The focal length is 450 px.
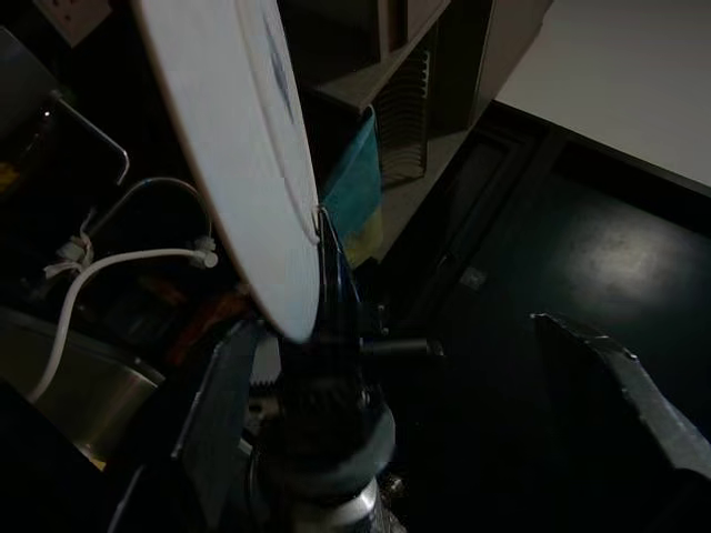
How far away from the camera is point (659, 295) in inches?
45.49

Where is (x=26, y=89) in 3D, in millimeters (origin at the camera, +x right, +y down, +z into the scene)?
(-368, -189, 489)

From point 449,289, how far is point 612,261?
43.8 cm

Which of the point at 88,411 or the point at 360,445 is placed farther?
the point at 88,411

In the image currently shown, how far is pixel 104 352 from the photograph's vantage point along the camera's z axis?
2.468ft

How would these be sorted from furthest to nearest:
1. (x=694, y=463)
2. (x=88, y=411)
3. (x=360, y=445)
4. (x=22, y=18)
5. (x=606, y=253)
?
(x=606, y=253) → (x=88, y=411) → (x=22, y=18) → (x=360, y=445) → (x=694, y=463)

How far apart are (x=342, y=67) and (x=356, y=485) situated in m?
0.630

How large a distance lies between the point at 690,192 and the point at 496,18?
2.456 feet

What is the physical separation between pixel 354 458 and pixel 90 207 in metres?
0.674

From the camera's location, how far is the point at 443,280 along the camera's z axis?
4.038ft

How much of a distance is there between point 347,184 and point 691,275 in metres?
0.973

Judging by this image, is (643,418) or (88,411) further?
(88,411)

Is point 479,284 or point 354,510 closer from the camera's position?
point 354,510

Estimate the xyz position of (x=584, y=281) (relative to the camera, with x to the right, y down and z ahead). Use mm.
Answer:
(592, 52, 1188)

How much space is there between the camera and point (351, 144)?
74.5 centimetres

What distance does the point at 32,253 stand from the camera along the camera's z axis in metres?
0.670

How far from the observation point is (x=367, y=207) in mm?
907

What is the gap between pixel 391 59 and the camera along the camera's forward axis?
2.285ft

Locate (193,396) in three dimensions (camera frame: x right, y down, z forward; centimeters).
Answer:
(-2.8, 2.3, 7.6)

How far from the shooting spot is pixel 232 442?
0.291ft

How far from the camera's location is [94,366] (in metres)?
0.730

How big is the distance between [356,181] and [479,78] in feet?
1.554

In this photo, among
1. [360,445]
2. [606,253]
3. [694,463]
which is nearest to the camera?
[694,463]
